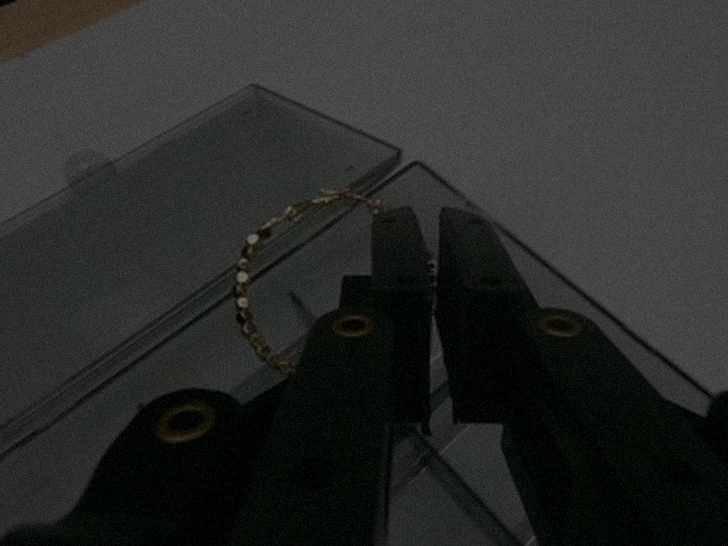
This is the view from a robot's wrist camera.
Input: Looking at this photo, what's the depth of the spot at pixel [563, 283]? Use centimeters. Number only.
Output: 19.4
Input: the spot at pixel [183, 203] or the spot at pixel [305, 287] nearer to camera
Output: spot at pixel [305, 287]
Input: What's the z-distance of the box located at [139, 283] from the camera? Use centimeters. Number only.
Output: 21.1
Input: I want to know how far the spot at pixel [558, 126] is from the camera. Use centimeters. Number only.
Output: 23.9
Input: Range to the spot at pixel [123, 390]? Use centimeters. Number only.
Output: 18.5
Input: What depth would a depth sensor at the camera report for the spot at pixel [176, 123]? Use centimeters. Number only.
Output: 26.1
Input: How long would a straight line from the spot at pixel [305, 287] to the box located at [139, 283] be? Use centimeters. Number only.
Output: 7.2
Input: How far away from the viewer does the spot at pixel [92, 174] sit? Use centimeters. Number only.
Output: 23.8
